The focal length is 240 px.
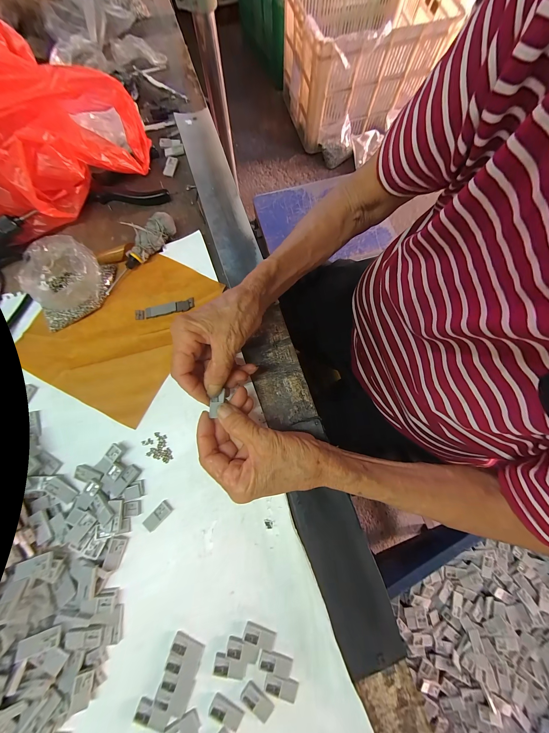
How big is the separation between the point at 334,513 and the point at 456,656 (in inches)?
13.56

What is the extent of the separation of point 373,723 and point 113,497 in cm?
30.5

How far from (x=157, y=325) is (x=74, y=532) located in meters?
0.219

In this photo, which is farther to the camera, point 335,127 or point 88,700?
point 335,127

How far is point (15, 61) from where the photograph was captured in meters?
0.261

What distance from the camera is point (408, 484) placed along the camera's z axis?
8.01 inches

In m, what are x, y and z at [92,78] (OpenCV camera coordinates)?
(-0.209, -0.330, 0.272)

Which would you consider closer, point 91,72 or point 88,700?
point 88,700

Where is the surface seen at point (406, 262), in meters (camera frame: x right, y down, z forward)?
(0.135, -0.106, 0.242)

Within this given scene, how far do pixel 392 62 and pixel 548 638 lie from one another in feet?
5.732

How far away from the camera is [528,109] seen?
145mm

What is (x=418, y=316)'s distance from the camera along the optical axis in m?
0.238

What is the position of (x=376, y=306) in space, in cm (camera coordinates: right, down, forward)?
(11.8, -6.9, 27.3)

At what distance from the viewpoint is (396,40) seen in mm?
907

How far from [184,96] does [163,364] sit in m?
0.435

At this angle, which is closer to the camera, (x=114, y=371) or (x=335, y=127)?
(x=114, y=371)

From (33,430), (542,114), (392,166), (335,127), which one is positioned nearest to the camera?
(542,114)

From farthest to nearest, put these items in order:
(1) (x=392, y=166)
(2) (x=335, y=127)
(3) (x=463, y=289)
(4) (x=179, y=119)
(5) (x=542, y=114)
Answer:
(2) (x=335, y=127) → (4) (x=179, y=119) → (1) (x=392, y=166) → (3) (x=463, y=289) → (5) (x=542, y=114)

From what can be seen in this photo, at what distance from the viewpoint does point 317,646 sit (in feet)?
0.692

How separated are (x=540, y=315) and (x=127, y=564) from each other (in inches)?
15.40

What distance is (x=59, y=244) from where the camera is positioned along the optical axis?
0.865ft

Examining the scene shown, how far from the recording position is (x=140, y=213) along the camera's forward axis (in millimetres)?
327

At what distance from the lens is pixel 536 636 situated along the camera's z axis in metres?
0.334
